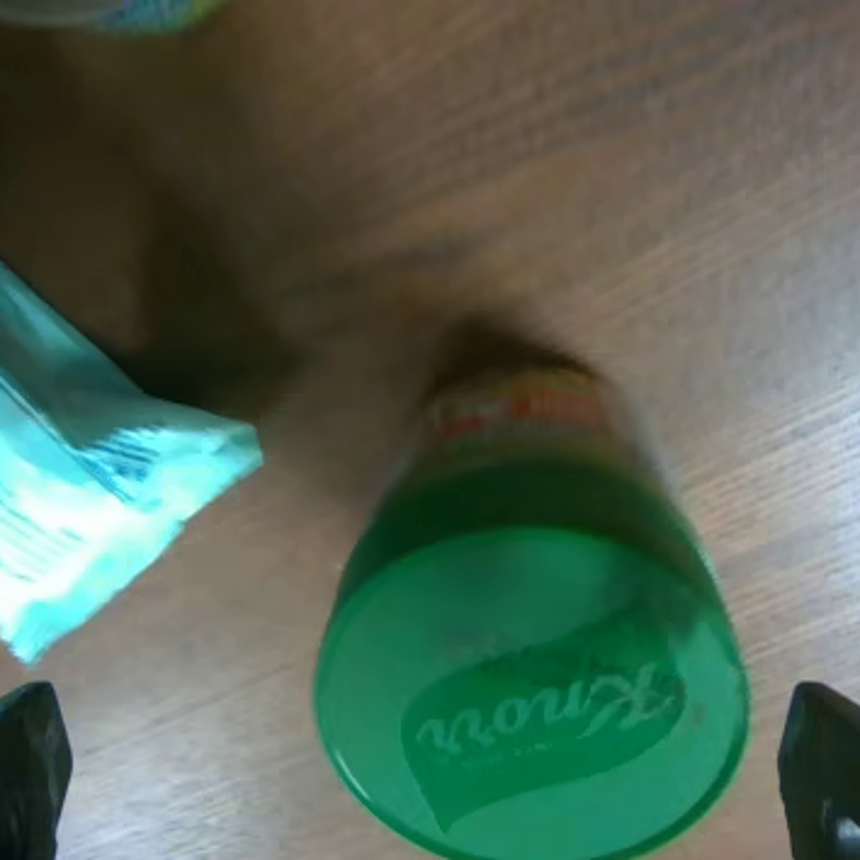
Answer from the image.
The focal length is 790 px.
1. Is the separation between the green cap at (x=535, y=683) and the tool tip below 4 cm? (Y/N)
Y
